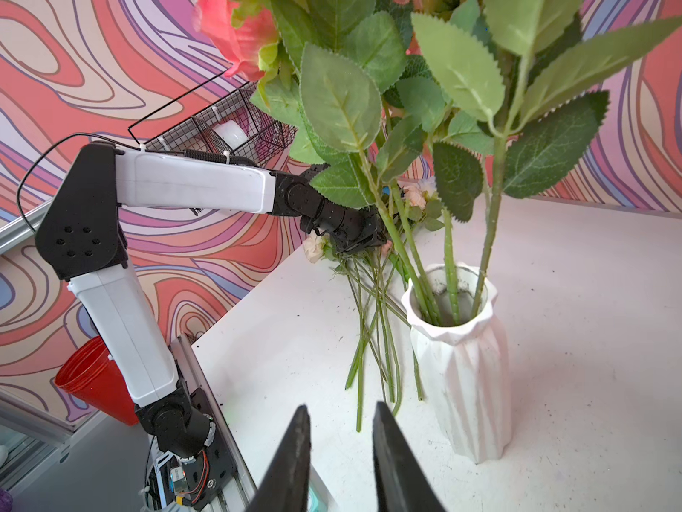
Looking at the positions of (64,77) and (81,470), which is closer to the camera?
(64,77)

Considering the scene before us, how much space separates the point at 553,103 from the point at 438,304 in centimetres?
17.8

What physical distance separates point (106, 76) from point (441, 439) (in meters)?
0.797

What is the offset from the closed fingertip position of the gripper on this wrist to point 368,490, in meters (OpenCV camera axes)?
(0.036, 0.225, 0.265)

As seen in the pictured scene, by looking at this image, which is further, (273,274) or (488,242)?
(273,274)

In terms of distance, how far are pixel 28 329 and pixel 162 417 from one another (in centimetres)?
39.2

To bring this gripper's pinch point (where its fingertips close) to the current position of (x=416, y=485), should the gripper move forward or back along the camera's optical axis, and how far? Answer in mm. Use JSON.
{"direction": "back", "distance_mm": 33}

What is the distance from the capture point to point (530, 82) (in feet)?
0.362

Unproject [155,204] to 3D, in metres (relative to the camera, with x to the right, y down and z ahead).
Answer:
(-0.214, -0.055, 0.326)

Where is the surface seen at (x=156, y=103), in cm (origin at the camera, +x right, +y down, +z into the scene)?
(-38.1, -29.4, 58.3)

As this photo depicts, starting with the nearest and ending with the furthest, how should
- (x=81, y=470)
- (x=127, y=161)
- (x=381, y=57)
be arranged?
1. (x=381, y=57)
2. (x=127, y=161)
3. (x=81, y=470)

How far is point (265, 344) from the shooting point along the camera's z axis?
60.1 cm

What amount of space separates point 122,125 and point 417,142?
634mm

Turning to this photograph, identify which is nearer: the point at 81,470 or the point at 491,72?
the point at 491,72

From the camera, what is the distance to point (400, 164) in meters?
0.193

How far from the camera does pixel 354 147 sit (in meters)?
0.170

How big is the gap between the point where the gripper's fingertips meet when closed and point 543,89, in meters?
0.135

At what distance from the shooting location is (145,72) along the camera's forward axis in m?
0.560

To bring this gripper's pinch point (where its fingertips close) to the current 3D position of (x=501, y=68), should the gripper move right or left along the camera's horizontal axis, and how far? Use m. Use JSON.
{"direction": "right", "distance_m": 0.063}

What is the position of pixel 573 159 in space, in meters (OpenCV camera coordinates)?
(0.111, -0.043, 0.139)

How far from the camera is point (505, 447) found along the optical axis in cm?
33.9

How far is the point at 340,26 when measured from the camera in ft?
0.520

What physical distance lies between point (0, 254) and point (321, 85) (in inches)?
26.42

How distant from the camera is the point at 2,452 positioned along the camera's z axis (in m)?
0.652

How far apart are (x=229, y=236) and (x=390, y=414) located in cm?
74.7

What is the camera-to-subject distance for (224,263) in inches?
30.16

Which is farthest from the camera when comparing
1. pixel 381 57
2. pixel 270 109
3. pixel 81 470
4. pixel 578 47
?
pixel 81 470
